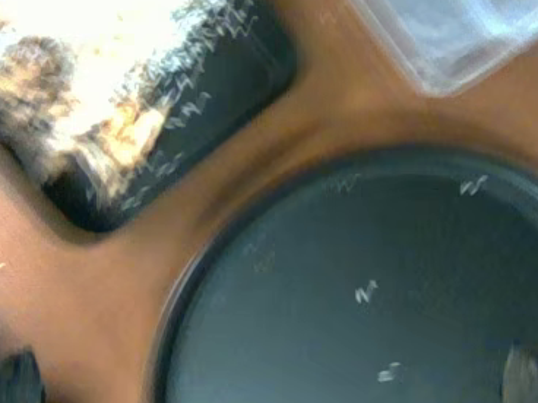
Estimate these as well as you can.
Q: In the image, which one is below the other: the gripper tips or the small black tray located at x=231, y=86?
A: The gripper tips
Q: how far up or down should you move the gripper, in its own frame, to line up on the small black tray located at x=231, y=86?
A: 0.002 meters up
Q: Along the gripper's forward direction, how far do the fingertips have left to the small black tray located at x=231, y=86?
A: 0.255 meters
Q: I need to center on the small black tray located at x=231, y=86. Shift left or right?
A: Left
